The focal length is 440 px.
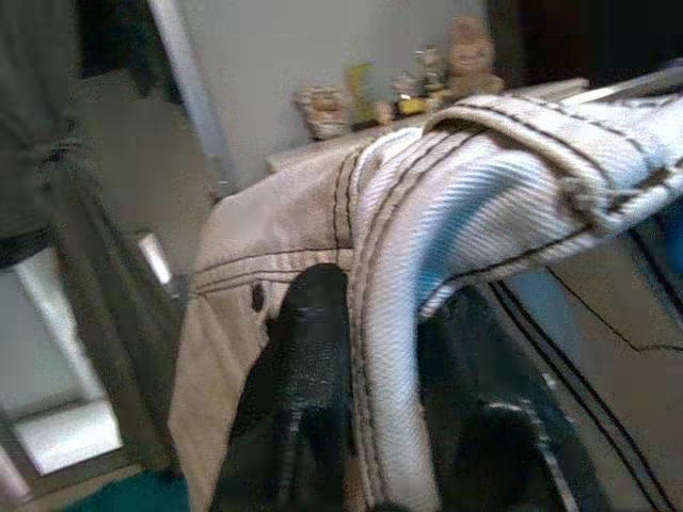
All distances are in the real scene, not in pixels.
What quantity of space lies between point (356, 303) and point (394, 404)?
1.8 centimetres

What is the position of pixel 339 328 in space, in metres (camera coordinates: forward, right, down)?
(0.066, -0.001, 0.011)

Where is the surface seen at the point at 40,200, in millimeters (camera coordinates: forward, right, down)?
(914, -649, -120)

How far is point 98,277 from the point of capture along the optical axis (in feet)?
3.156

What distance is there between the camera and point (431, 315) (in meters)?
0.070

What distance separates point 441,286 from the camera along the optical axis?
73 mm

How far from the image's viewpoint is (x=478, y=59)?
3.524 feet

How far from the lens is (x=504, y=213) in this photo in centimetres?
6.8

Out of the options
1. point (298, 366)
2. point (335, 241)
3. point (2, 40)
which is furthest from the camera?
point (2, 40)

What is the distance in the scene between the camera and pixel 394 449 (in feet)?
0.233

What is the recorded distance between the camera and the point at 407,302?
7.0 cm

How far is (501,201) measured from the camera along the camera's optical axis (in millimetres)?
67

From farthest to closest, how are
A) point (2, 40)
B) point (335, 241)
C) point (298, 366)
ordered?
point (2, 40) → point (335, 241) → point (298, 366)

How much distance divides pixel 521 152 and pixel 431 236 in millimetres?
19

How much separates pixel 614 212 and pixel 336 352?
0.045 metres

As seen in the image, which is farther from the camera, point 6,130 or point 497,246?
point 6,130

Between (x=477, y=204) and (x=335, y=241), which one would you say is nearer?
(x=477, y=204)

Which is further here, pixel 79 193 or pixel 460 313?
pixel 79 193

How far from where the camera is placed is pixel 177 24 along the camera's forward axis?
0.965 m

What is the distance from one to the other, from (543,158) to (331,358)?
0.044 metres

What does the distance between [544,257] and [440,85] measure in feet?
3.808

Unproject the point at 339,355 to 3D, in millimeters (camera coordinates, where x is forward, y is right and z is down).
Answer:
(64, -1, 15)

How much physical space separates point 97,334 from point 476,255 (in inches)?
43.39
